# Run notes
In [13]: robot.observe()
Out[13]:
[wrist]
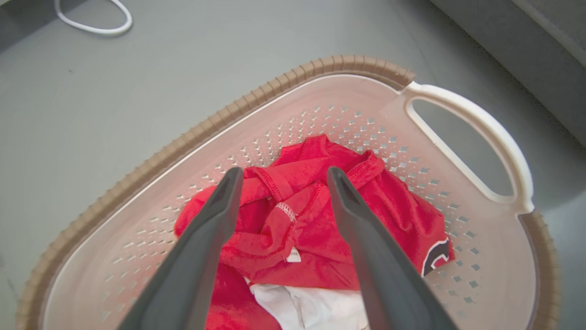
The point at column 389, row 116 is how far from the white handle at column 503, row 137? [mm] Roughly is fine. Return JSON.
{"estimate_mm": 76}
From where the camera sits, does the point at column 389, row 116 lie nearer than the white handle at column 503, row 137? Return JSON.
{"estimate": false}
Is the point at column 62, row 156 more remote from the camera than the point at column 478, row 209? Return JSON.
{"estimate": true}
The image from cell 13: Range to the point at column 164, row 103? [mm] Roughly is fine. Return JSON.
{"estimate_mm": 321}
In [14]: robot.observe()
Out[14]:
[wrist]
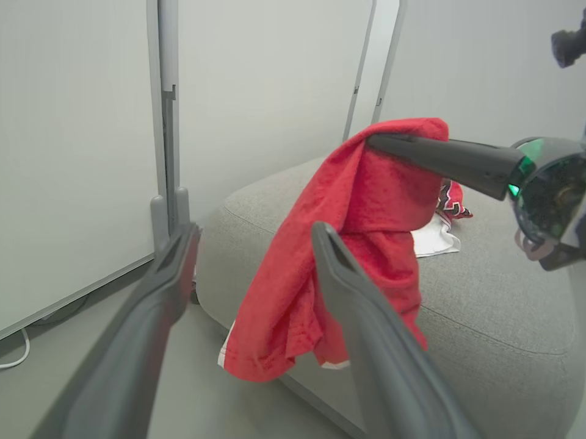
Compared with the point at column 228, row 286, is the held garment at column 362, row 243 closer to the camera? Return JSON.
{"estimate": true}
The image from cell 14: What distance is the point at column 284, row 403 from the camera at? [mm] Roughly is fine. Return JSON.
{"estimate_mm": 576}
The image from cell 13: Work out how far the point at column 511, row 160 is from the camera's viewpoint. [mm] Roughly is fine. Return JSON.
{"estimate_mm": 133}
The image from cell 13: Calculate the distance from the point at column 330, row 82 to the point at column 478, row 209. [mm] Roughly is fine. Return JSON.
{"estimate_mm": 152}
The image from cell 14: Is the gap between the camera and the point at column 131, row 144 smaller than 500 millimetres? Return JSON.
{"estimate": false}
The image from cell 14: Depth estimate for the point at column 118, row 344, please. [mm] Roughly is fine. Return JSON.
{"estimate_mm": 61}
